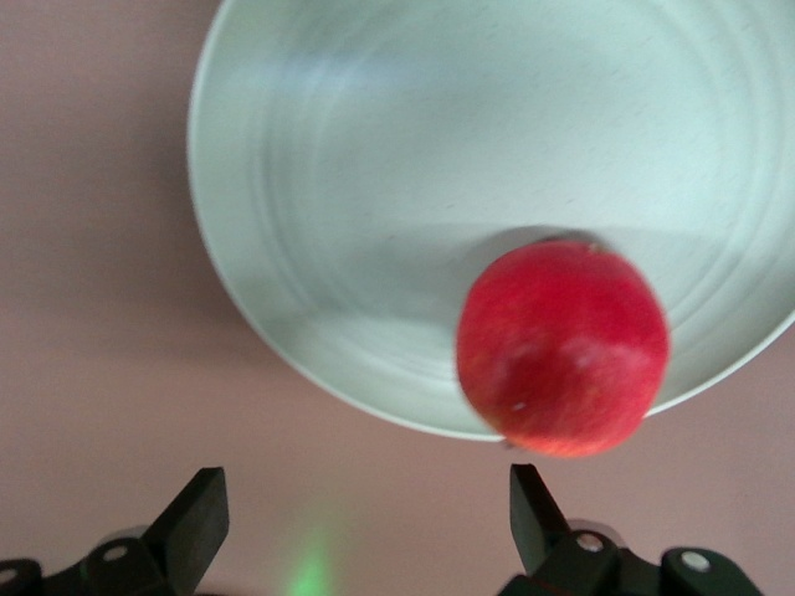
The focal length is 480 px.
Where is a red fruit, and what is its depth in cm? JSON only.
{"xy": [562, 342], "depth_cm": 16.3}
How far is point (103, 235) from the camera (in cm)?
23.4
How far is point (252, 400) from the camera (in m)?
0.294
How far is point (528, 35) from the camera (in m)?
0.154
